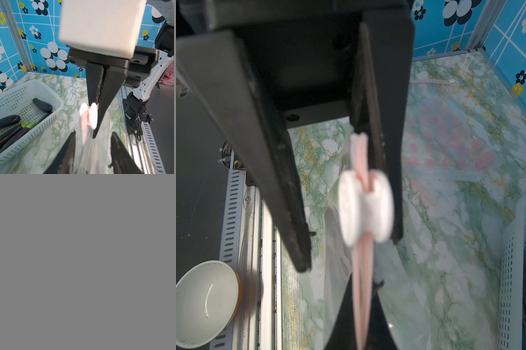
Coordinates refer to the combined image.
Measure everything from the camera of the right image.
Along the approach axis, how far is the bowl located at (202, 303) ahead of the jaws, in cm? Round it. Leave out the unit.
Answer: 16
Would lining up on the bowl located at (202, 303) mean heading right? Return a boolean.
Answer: False
